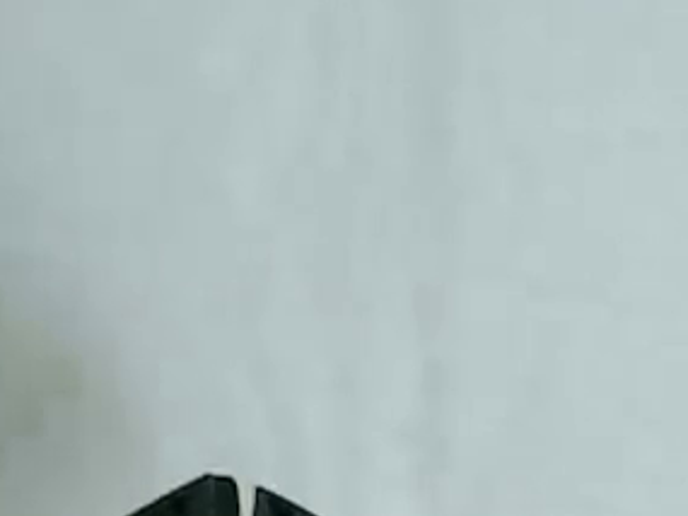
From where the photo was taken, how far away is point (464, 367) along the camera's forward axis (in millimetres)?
187

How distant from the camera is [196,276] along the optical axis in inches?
6.74

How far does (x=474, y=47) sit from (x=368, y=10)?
0.020m

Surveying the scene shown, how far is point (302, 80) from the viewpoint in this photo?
0.177m

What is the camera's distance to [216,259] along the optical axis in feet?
0.564

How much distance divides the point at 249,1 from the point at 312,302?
0.048 meters

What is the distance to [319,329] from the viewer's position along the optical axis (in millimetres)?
177

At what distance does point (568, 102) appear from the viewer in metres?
0.194

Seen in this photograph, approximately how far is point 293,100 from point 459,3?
34 mm

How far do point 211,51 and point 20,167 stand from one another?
35 millimetres

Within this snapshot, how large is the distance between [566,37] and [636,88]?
16 millimetres

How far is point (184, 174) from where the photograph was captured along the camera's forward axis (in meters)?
0.171

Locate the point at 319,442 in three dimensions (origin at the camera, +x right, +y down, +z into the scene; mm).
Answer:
(-4, 30, 176)

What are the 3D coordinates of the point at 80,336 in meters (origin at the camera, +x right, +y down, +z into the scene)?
(-0.040, 0.012, 0.166)

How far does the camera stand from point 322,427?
0.177 meters

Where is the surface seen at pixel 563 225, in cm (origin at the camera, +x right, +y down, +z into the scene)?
(3.8, -0.5, 19.3)

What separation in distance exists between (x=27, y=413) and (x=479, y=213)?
0.081m

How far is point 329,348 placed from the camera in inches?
6.99
